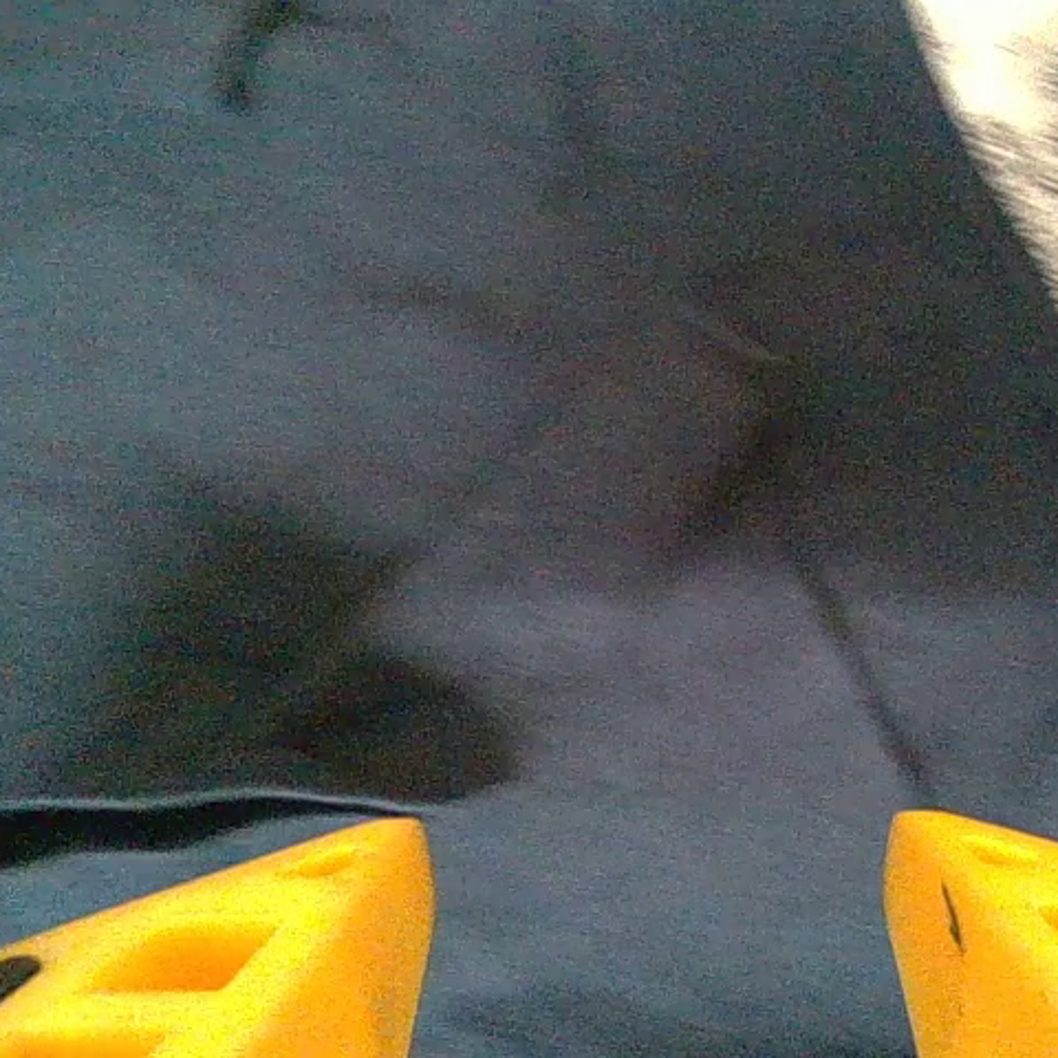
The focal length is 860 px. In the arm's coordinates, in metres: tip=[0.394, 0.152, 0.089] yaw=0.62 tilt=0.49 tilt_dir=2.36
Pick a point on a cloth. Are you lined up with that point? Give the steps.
Cloth: at (541, 428)
Spot straight below the gripper: (687, 732)
Error right in the image ≈ -0.027 m
Error up in the image ≈ 0.059 m
Image right, in the arm's axes = (cos(yaw), sin(yaw)) = (cos(0.62), sin(0.62)) = (0.814, 0.581)
Image up, in the arm's axes = (-sin(yaw), cos(yaw)) = (-0.581, 0.814)
Move = error right * image right + error up * image up = -0.027 * (0.814, 0.581) + 0.059 * (-0.581, 0.814) = (-0.056, 0.032) m
New position = tip + move = (0.394, 0.152) + (-0.056, 0.032) = (0.338, 0.184) m
Distance to move = sqrt((-0.056)^2 + 0.032^2) = 0.064 m
Lined up (within 0.02 m)? 0.064 >= 0.02, so no
